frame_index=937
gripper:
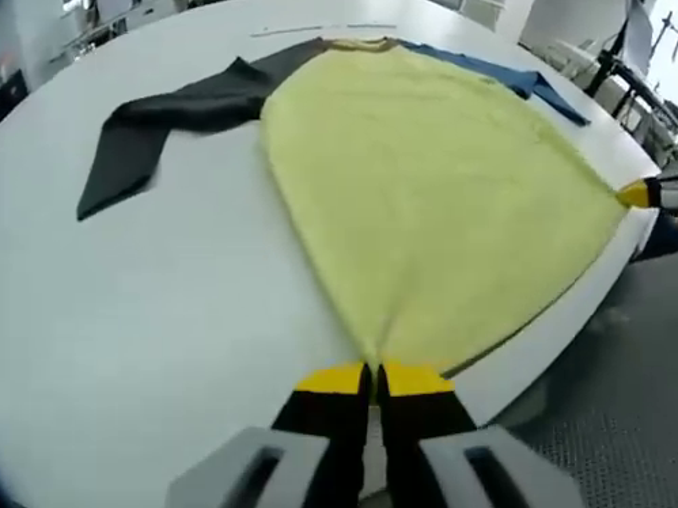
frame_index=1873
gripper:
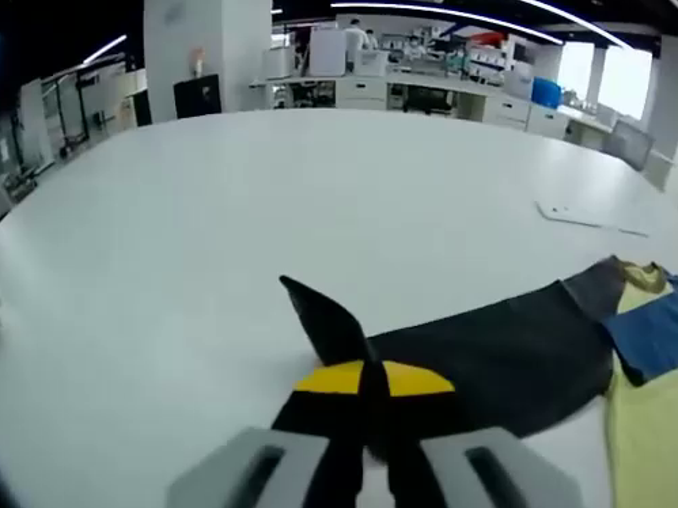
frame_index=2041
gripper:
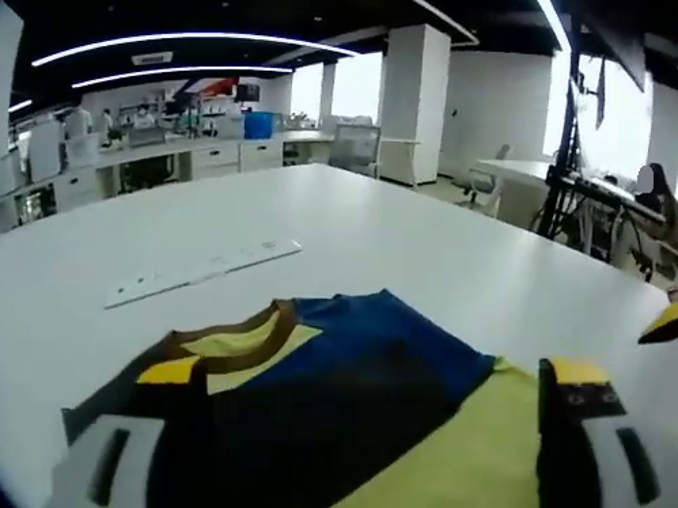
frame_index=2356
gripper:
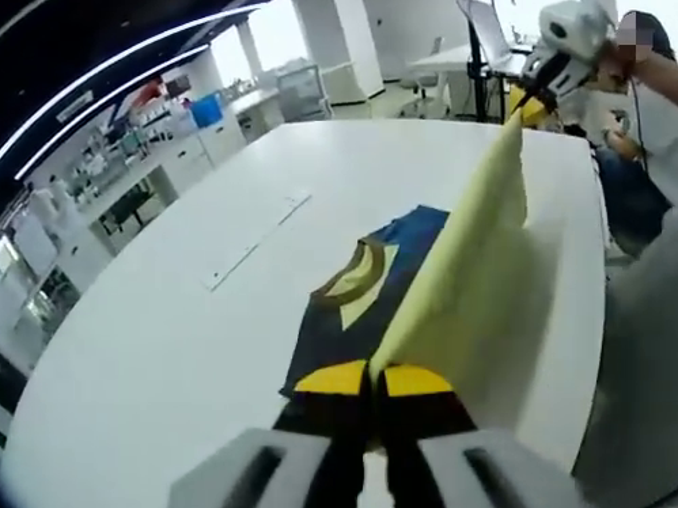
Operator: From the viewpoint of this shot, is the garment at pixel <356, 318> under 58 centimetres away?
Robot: Yep.
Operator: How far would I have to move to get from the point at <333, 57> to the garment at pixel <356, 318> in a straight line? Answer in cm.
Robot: Best guess: 465.6 centimetres.
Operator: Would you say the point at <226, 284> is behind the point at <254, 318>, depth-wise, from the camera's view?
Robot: Yep.
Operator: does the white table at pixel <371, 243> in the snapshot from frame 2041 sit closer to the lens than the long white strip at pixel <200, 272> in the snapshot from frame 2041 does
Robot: Nope.
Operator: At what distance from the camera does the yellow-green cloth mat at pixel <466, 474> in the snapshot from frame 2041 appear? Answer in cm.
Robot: It's roughly 13.1 centimetres from the lens.
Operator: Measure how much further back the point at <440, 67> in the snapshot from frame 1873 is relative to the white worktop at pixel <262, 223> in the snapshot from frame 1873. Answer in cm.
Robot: The point at <440, 67> in the snapshot from frame 1873 is farther by 258.5 centimetres.
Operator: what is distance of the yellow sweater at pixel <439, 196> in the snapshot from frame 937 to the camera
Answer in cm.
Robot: Approximately 19.7 centimetres.
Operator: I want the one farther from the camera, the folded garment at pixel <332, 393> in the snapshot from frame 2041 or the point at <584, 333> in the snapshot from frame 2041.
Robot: I think the point at <584, 333> in the snapshot from frame 2041.
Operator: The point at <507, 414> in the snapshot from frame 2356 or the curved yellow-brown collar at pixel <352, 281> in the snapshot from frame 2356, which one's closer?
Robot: The closer one is the point at <507, 414> in the snapshot from frame 2356.
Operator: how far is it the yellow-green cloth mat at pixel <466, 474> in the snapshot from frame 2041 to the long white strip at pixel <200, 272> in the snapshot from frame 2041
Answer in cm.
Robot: Approximately 36.0 centimetres.
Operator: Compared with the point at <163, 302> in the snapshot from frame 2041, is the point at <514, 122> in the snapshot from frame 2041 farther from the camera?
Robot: Yep.
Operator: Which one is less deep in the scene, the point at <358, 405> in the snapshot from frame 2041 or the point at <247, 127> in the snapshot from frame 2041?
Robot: The point at <358, 405> in the snapshot from frame 2041 is nearer the lens.
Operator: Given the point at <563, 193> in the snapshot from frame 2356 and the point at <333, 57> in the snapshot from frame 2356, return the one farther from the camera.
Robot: The point at <333, 57> in the snapshot from frame 2356 sits farther back.
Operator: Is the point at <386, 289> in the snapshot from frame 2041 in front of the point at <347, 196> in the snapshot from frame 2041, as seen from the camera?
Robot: Yep.
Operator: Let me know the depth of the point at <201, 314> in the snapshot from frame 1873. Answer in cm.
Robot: Close to 24.4 centimetres.
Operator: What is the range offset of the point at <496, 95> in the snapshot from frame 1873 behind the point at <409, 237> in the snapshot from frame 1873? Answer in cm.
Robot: The point at <496, 95> in the snapshot from frame 1873 sits 143.7 centimetres further back.
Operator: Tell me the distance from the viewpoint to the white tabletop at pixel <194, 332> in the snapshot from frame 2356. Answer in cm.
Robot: 42.7 centimetres or so.
